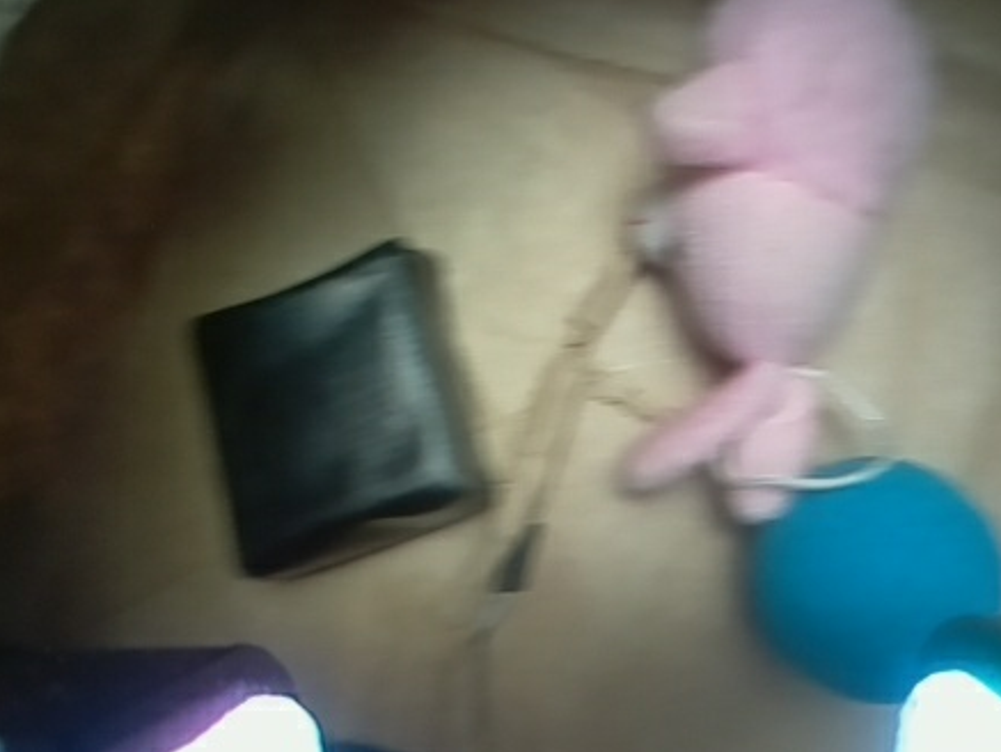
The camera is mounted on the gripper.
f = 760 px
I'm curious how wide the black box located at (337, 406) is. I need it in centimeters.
4.4 cm.
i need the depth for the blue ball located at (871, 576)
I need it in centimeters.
11.7 cm.
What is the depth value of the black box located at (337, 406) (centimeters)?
12.7 cm.
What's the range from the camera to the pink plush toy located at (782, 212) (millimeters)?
116 mm.
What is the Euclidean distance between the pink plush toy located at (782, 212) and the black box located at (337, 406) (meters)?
0.078 m.
